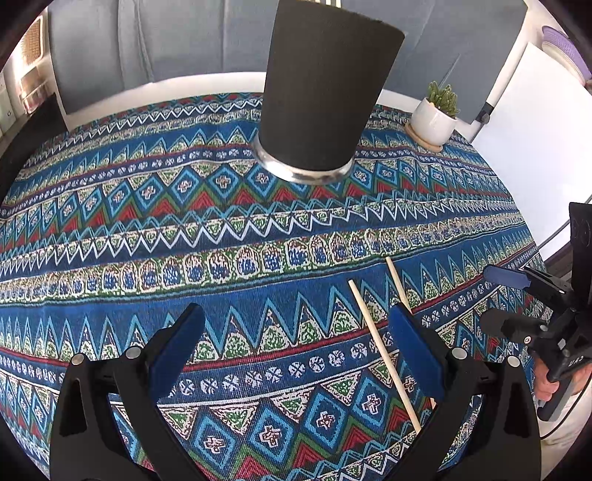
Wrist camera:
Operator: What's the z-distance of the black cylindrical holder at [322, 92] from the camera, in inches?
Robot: 5.7 inches, roughly.
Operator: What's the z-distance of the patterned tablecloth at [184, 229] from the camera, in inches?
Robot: 6.6 inches, roughly.
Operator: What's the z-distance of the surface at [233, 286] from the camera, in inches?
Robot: 6.0 inches, roughly.
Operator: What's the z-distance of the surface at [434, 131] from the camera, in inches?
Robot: 11.9 inches, roughly.
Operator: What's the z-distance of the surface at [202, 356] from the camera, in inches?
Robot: 4.9 inches, roughly.
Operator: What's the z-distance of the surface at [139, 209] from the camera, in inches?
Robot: 6.6 inches, roughly.
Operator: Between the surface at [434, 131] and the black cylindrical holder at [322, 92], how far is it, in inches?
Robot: roughly 10.9 inches
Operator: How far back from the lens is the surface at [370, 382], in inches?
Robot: 5.2 inches.
